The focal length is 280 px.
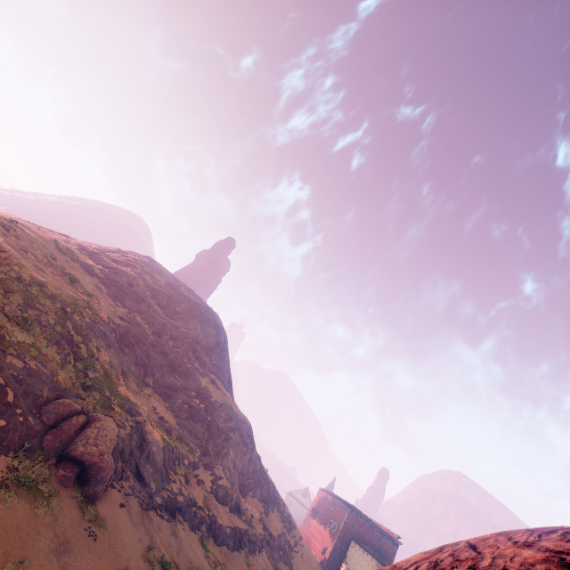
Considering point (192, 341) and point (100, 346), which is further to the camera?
point (192, 341)

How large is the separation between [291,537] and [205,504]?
25238mm

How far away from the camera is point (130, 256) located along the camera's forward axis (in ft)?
196

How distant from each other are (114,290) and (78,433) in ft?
85.6

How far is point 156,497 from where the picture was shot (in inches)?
806

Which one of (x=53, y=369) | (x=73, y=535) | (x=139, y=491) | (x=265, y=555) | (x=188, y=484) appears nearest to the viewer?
(x=73, y=535)

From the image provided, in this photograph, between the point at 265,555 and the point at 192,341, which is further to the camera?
the point at 192,341

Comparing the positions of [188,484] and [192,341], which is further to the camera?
[192,341]

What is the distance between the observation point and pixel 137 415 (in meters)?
23.4

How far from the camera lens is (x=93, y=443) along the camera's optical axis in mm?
15945

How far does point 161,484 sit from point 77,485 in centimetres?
831

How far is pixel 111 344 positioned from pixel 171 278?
39.3 metres

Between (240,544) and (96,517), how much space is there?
1815cm

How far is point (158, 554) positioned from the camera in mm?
16609

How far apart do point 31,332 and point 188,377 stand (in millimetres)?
23150

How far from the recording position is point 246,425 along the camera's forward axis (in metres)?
44.1

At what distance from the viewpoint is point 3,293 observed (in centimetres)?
1828

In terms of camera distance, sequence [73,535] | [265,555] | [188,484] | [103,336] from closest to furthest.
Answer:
[73,535] → [188,484] → [103,336] → [265,555]

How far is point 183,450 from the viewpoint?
90.8 feet

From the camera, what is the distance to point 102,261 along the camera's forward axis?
43.5 metres

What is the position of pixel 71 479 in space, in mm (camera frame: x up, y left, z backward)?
(-10050, 11016, -14719)

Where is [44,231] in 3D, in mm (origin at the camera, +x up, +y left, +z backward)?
(8738, 38925, -46219)

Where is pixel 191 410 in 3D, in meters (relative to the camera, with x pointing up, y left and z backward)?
(-15.07, 11.31, -34.31)
